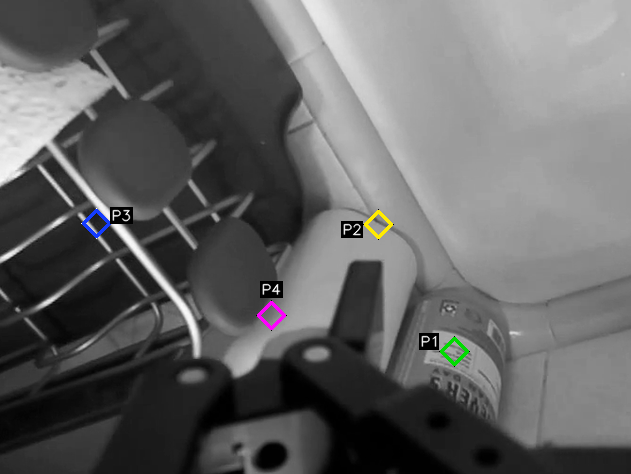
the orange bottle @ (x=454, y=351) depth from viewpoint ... 0.348 m
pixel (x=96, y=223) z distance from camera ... 0.399 m
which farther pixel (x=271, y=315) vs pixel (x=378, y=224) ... pixel (x=378, y=224)
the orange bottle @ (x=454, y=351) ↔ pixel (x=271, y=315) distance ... 0.101 m
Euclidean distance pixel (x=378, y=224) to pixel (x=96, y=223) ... 0.152 m
